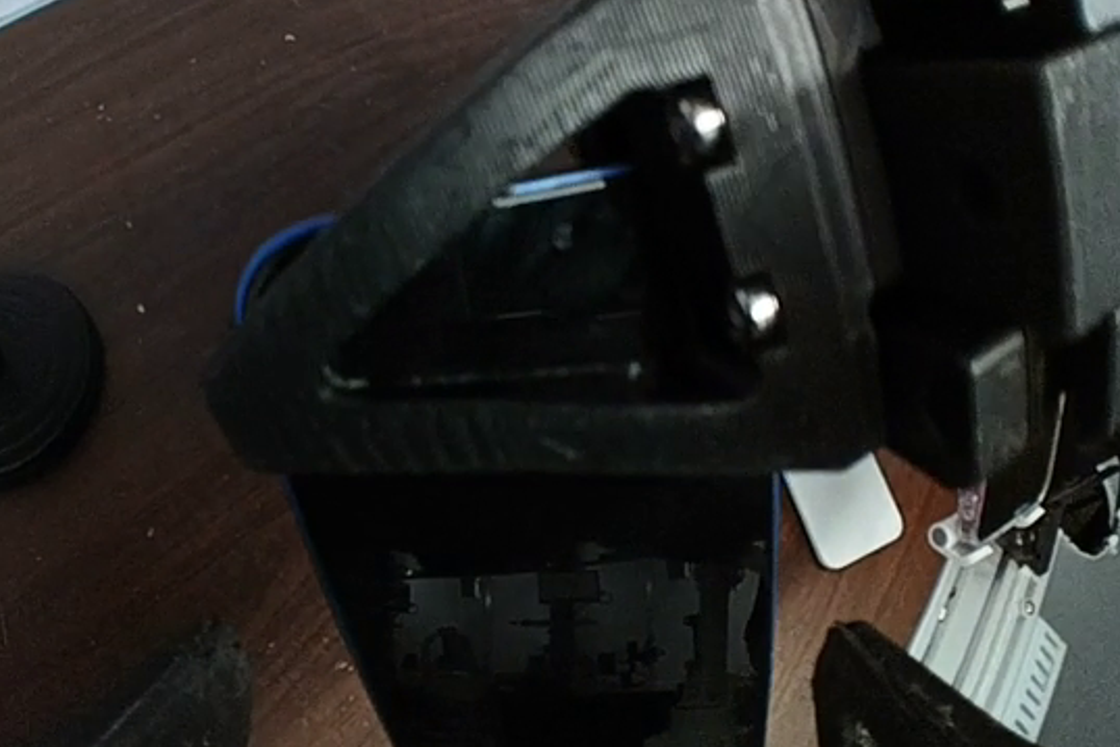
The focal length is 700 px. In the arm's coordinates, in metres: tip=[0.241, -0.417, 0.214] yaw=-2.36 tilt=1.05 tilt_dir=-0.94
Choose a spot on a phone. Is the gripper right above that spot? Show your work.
Phone: at (561, 664)
Where the gripper would land: (507, 679)
Error right in the picture ≈ 0.008 m
Error up in the picture ≈ 0.002 m
Picture right, in the arm's axes = (cos(yaw), sin(yaw)) = (cos(-2.36), sin(-2.36)) = (-0.710, -0.704)
Picture up, in the arm's axes = (-sin(yaw), cos(yaw)) = (0.704, -0.710)
Move = error right * picture right + error up * picture up = 0.008 * (-0.710, -0.704) + 0.002 * (0.704, -0.710) = (-0.004, -0.007) m
New position = tip + move = (0.241, -0.417) + (-0.004, -0.007) = (0.237, -0.424) m
Distance to move = sqrt((-0.004)^2 + (-0.007)^2) = 0.008 m
Lined up (within 0.02 m)? 0.008 < 0.02, so yes
